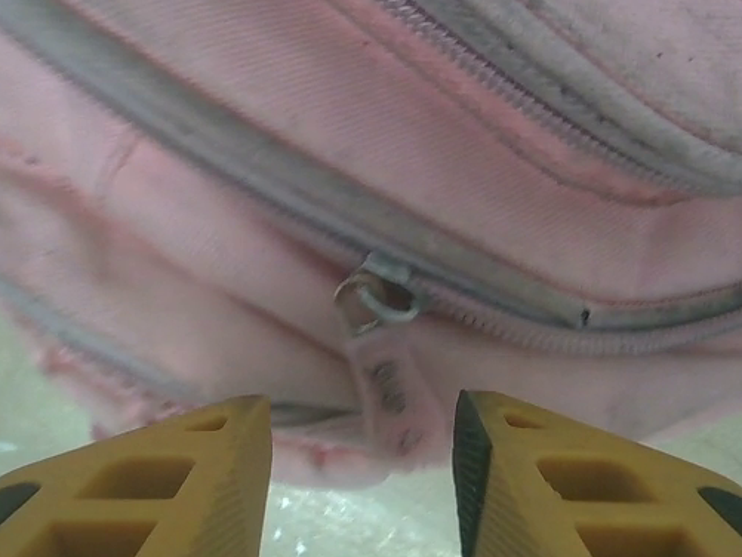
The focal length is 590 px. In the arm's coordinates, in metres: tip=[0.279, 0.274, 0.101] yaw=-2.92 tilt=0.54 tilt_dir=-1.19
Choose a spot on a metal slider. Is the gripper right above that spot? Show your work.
Metal slider: pixel (381, 291)
Going straight down, the gripper lands at: (372, 403)
Gap right in the picture ~ 0.003 m
Gap up in the picture ~ 0.021 m
Picture right, in the arm's axes = (cos(yaw), sin(yaw)) = (cos(-2.92), sin(-2.92)) = (-0.976, -0.220)
Picture up, in the arm's axes = (-sin(yaw), cos(yaw)) = (0.220, -0.976)
Move = gap right * picture right + gap up * picture up = 0.003 * (-0.976, -0.220) + 0.021 * (0.220, -0.976) = (0.002, -0.021) m
Goal = tip + move = (0.279, 0.274) + (0.002, -0.021) = (0.281, 0.253) m
Length of the move = sqrt(0.002**2 + (-0.021)**2) = 0.021 m
Lined up (within 0.02 m)? 0.021 >= 0.02, so no
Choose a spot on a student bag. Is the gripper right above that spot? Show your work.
Student bag: pixel (485, 80)
Going straight down, the gripper lands at: (372, 403)
Gap right in the picture ~ 0.019 m
Gap up in the picture ~ 0.054 m
Picture right, in the arm's axes = (cos(yaw), sin(yaw)) = (cos(-2.92), sin(-2.92)) = (-0.976, -0.220)
Picture up, in the arm's axes = (-sin(yaw), cos(yaw)) = (0.220, -0.976)
Move = gap right * picture right + gap up * picture up = 0.019 * (-0.976, -0.220) + 0.054 * (0.220, -0.976) = (-0.007, -0.057) m
Goal = tip + move = (0.279, 0.274) + (-0.007, -0.057) = (0.272, 0.217) m
Length of the move = sqrt((-0.007)**2 + (-0.057)**2) = 0.057 m
Lined up (within 0.02 m)? 0.057 >= 0.02, so no
